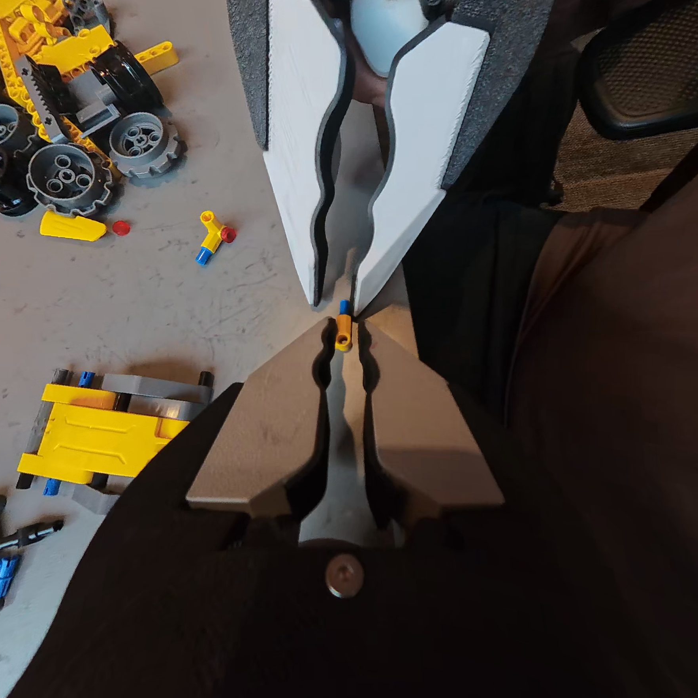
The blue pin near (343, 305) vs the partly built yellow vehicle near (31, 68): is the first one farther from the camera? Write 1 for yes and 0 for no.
0

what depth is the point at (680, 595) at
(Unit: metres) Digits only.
0.117

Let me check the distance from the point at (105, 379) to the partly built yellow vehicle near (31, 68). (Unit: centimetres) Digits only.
18.5

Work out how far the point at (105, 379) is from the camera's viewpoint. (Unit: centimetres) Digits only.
14.7

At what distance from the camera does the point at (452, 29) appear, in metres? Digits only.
0.092

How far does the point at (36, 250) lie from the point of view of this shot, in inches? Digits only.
7.0

